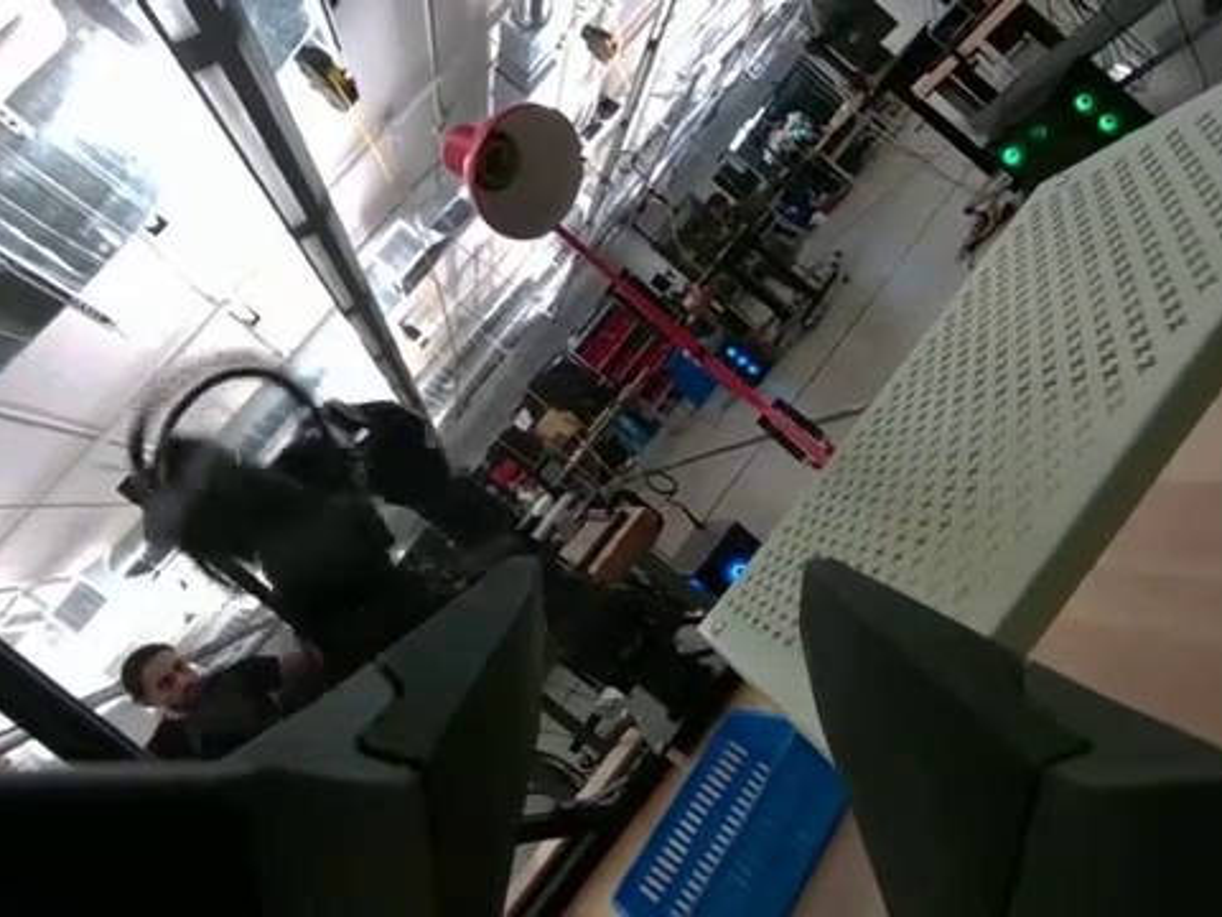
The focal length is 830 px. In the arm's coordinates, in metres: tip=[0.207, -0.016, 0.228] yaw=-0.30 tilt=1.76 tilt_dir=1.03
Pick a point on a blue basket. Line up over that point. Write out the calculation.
Blue basket: pixel (724, 864)
Going straight down, the gripper lands: below the picture
Error right in the picture ≈ -0.144 m
Error up in the picture ≈ 0.341 m
Picture right, in the arm's axes = (cos(yaw), sin(yaw)) = (cos(-0.30), sin(-0.30)) = (0.955, -0.296)
Picture up, in the arm's axes = (-sin(yaw), cos(yaw)) = (0.296, 0.955)
Move = error right × picture right + error up × picture up = -0.144 × (0.955, -0.296) + 0.341 × (0.296, 0.955) = (-0.037, 0.368) m
Target = tip + move = (0.207, -0.016) + (-0.037, 0.368) = (0.170, 0.352) m
Length of the move = √((-0.037)² + 0.368²) = 0.370 m
Lined up already (within 0.02 m)? 0.370 ≥ 0.02, so no
